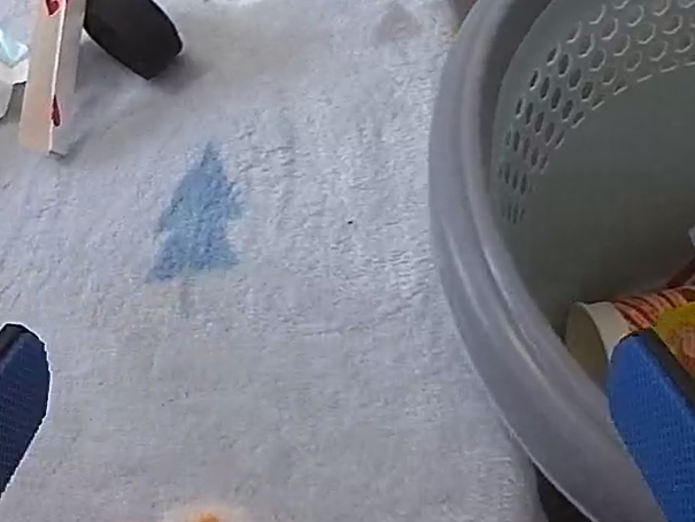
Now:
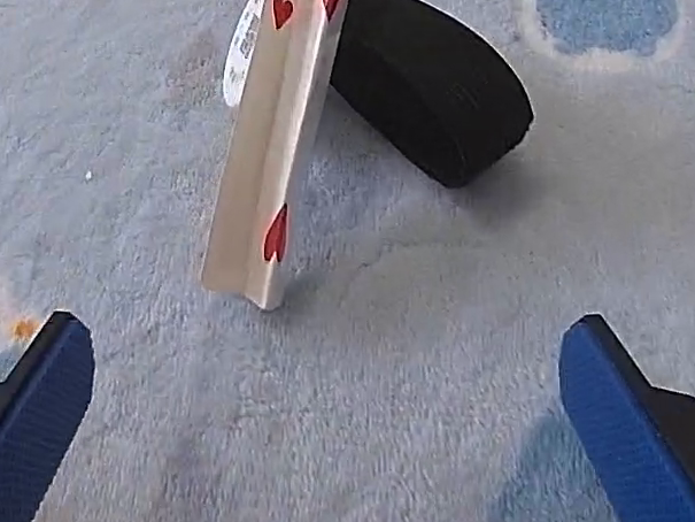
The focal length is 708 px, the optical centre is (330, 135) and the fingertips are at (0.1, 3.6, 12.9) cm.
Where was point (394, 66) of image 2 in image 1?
[102, 18]
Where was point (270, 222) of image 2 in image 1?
[51, 108]
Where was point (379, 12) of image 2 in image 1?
out of view
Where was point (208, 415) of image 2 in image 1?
[28, 214]
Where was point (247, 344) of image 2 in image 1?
[49, 176]
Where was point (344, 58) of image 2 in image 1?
[89, 25]
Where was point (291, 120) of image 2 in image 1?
[55, 57]
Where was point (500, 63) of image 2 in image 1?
[157, 8]
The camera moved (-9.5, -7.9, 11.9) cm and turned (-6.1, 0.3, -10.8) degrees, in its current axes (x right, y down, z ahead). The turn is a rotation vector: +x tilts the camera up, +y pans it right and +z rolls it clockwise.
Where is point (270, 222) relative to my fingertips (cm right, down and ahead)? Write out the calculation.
Same point in image 1: (51, 108)
Lens distortion: large, but it has little effect on this depth
Without the rotation = (51, 108) rotated by (6.1, -0.3, 10.8) degrees = (60, -21)
Disparity in y = -21 − 222 = -243 px
Pixels from centre = -21 − 135 = -156 px
Depth = (focal length × move down − pixels from centre × move ahead) / disparity = (708 × (-7.9) − (-156) × 11.9) / (-243) = (-5593.2 − (-1856.4)) / (-243) = -3736.8 / (-243) = 15.4 cm
Right of the camera = (x − centre x) × depth / focal length = (270 − 330) × 15.4 / 708 = -1.3 cm
Down from the camera = (y − centre y) × depth / focal length = (222 − 135) × 15.4 / 708 = 1.9 cm
From the fingertips = (right, down, depth) − fingertips = (-1.3, 1.9, 15.4) − (0.1, 3.6, 12.9) = (-1.4, -1.7, 2.5) cm
Is that point where the fingertips would close? no
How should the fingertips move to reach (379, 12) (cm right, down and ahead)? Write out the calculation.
Same point in image 1: out of view, so can't triangulate
Estimated depth ≈ 16.0 cm
Right of the camera = (x − centre x) × depth / focal length = (379 − 330) × 16.0 / 708 = 1.1 cm
Down from the camera = (y − centre y) × depth / focal length = (12 − 135) × 16.0 / 708 = -2.8 cm
From the fingertips = (right, down, depth) − fingertips = (1.1, -2.8, 16.0) − (0.1, 3.6, 12.9) = (1.0, -6.4, 3.1) cm
Is that point where the fingertips would close? no
